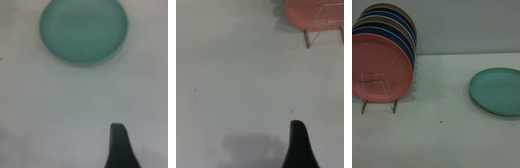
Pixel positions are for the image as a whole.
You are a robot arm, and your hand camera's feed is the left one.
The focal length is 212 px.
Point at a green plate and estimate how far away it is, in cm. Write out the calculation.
Pixel: (84, 31)
Edge pixels: (39, 31), (127, 31)
Size in pixels = 127 − 39 = 88 px
Actual size ≈ 19.7 cm
Depth = focal length × actual size / size in pixels = 212 × 19.7 / 88 = 47.5 cm
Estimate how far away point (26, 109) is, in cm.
45.3
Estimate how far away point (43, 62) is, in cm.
48.3
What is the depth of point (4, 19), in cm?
52.8
